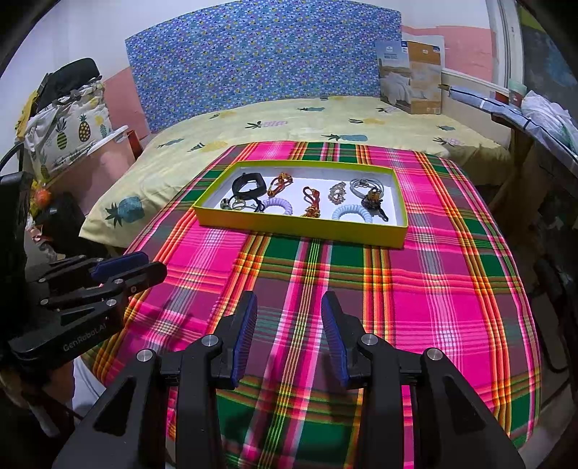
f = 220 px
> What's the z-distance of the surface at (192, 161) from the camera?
681 millimeters.
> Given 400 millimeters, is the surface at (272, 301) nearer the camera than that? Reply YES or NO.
YES.
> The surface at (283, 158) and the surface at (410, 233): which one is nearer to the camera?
The surface at (410, 233).
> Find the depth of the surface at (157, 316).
204 millimeters.
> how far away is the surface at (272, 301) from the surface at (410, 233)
192 millimeters.
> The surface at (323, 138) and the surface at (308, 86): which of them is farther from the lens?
The surface at (308, 86).
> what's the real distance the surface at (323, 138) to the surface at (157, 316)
737 millimeters.
